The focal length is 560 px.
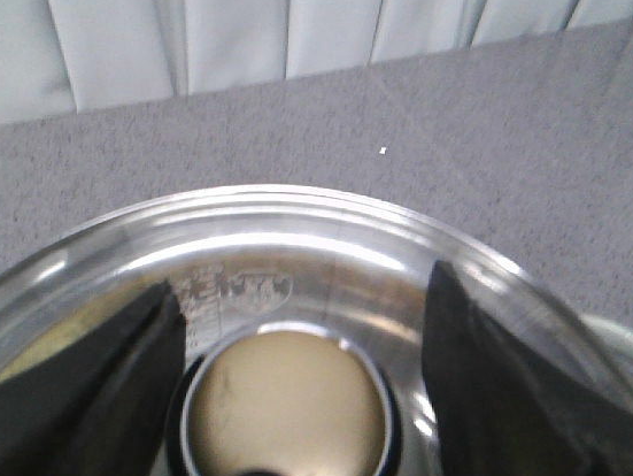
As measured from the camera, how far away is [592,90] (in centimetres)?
57.0

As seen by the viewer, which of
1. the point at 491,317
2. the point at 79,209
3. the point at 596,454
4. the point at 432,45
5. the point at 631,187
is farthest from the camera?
the point at 432,45

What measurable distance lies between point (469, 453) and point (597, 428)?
1.07 inches

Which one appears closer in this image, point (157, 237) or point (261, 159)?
point (157, 237)

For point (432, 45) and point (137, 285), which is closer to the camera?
point (137, 285)

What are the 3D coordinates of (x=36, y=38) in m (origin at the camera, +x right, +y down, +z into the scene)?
(-0.208, -0.148, 0.413)

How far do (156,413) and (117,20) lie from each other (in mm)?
395

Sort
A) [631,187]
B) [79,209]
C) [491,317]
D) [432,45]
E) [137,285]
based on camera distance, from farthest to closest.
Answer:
[432,45], [631,187], [79,209], [137,285], [491,317]

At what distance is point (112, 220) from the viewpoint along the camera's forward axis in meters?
0.208

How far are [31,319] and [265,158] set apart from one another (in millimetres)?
284

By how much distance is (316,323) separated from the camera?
9.30 inches

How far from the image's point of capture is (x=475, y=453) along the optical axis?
0.093 m

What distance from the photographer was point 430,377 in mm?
115

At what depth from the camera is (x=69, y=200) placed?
1.330ft

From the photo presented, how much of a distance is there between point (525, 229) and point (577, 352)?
0.809ft

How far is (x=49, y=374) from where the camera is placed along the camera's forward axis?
8.0 cm

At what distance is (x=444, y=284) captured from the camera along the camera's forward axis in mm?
116

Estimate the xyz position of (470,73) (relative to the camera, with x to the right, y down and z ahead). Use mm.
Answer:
(159, -170, 572)

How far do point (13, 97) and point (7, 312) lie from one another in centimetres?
31.5

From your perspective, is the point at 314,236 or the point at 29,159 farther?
the point at 29,159

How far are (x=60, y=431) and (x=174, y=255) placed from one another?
14.9cm

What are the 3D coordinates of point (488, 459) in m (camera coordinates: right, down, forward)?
(0.026, 0.033, 0.089)

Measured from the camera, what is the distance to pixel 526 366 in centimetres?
8.6
